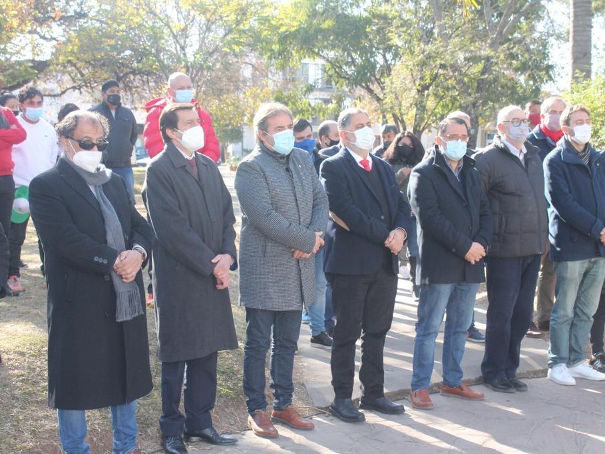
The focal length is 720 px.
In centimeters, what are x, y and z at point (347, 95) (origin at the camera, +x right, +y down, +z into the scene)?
(178, -518, 2856)

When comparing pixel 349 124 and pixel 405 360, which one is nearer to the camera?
pixel 349 124

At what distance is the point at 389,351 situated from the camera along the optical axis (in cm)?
684

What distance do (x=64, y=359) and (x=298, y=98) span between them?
80.5 feet

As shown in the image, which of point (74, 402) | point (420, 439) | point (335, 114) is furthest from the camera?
point (335, 114)

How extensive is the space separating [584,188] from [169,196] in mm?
3640

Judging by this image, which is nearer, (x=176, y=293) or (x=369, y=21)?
(x=176, y=293)

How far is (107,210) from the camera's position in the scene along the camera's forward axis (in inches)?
163

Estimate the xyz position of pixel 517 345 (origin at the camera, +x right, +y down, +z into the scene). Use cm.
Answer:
(182, 100, 614)

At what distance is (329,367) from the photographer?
6290 mm

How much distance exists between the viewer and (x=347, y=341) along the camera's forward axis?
5322mm

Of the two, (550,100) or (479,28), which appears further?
(479,28)

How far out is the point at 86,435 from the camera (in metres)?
4.35

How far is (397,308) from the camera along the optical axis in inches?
334

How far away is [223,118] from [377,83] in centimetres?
864

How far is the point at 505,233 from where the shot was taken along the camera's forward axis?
19.3ft

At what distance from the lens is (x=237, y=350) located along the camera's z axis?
20.4 ft

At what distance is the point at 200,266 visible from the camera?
4493 mm

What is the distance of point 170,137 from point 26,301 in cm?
313

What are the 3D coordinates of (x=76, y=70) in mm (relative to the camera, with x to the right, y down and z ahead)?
(-7523, -5204, 24131)

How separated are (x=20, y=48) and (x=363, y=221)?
1544cm

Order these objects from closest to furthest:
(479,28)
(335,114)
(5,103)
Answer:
(5,103) → (479,28) → (335,114)

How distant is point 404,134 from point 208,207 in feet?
12.7
